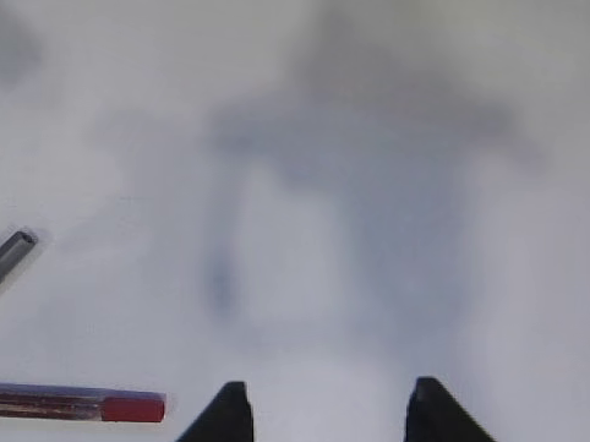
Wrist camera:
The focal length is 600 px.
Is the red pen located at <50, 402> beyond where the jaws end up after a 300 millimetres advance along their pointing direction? No
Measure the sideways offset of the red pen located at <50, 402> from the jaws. Left: 0.153 metres
